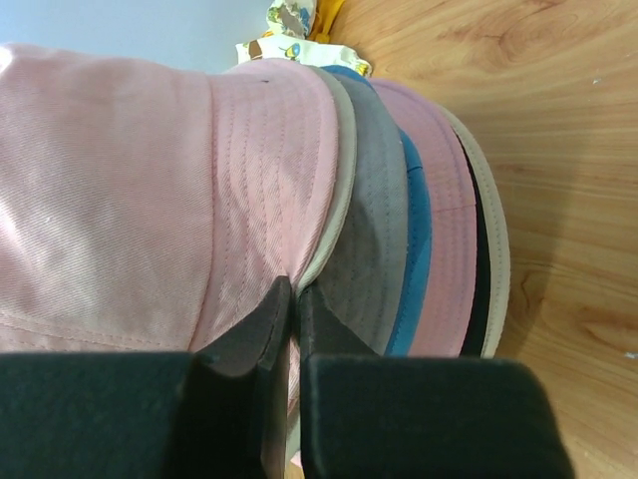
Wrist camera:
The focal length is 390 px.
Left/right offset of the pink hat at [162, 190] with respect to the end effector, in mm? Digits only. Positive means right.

-50

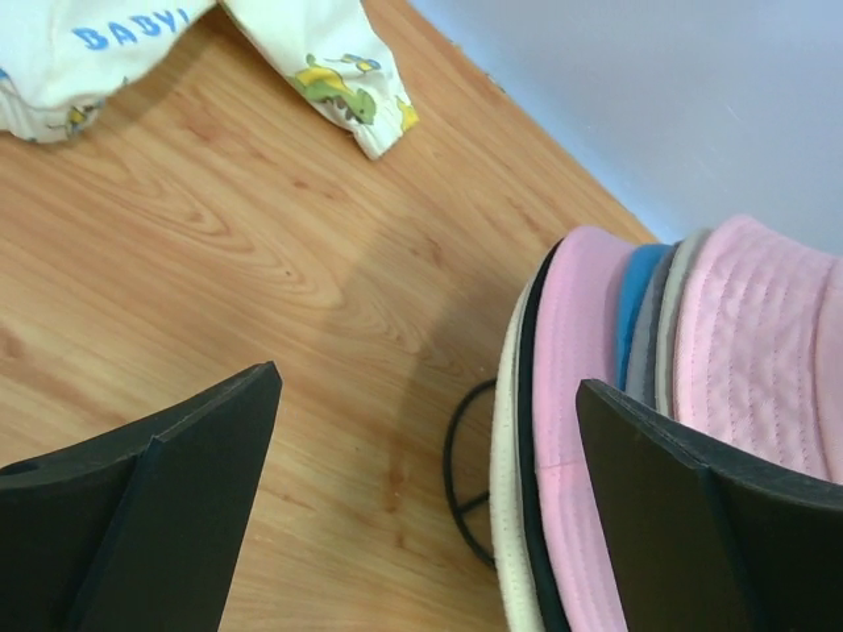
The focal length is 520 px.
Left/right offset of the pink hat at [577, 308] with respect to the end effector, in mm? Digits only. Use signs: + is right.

70

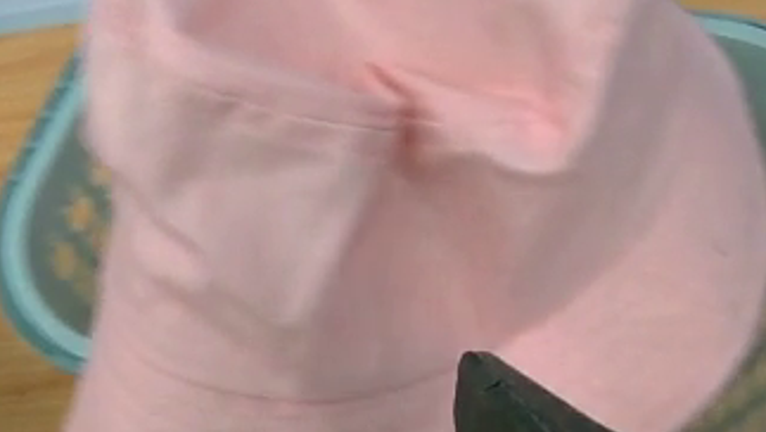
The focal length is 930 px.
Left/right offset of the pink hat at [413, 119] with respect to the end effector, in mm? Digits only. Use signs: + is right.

46

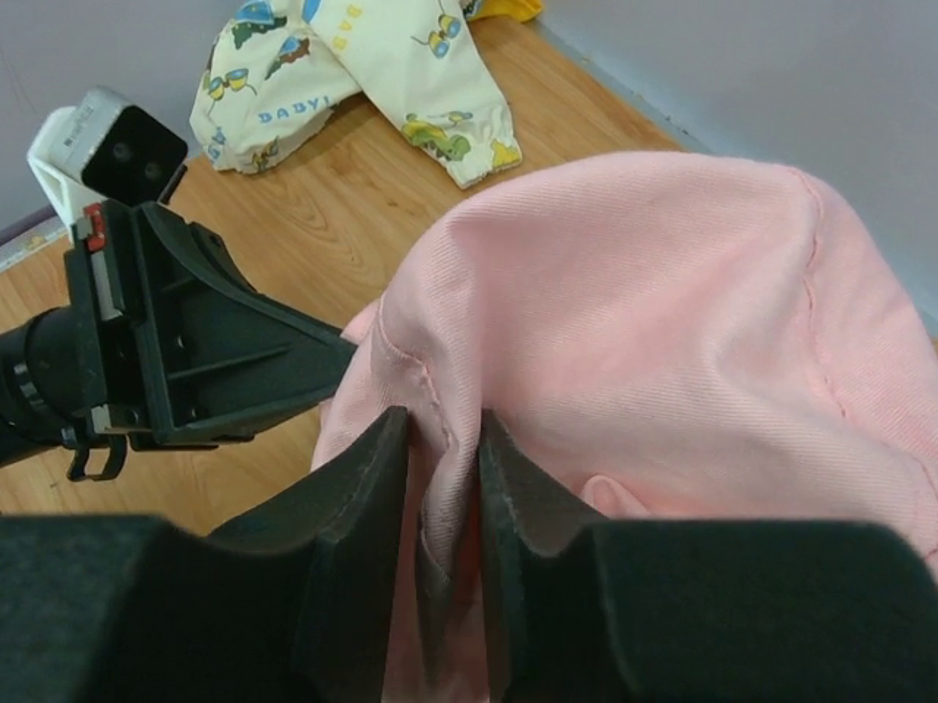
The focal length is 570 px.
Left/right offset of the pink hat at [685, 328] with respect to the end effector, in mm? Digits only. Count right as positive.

69

